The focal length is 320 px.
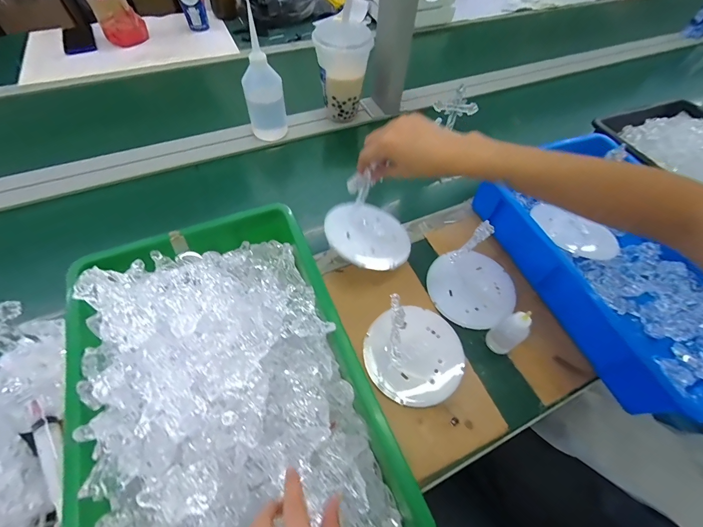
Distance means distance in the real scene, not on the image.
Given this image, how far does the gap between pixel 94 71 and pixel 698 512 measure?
1.860 m

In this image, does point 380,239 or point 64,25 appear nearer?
point 380,239

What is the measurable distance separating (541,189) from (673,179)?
3.93 inches

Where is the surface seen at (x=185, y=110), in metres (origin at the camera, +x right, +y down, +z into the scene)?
(-0.474, -0.437, 0.921)

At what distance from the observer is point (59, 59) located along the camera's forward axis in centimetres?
83.6

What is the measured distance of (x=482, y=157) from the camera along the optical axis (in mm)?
326

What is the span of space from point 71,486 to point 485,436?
40.8 cm

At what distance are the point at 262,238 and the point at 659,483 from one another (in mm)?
1137

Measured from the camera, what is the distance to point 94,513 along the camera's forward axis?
281 mm

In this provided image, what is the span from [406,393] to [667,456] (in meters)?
0.883

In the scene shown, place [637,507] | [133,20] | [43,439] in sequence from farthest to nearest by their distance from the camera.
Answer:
1. [133,20]
2. [637,507]
3. [43,439]

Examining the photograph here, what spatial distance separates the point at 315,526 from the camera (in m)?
0.268

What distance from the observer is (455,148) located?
32.7 centimetres

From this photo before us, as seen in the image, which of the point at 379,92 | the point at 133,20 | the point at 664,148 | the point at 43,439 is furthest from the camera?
the point at 133,20

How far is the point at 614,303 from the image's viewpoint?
48.1 cm

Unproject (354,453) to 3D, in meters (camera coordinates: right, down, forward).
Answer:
(0.003, 0.190, 0.329)

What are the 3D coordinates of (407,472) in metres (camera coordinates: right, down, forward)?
(0.050, 0.186, 0.292)

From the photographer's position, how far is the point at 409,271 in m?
0.491

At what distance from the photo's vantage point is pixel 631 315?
479 millimetres

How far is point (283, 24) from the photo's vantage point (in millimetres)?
978

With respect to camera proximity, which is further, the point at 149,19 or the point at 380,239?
the point at 149,19

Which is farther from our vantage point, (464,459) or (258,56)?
(258,56)

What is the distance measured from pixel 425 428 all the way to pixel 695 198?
0.345m
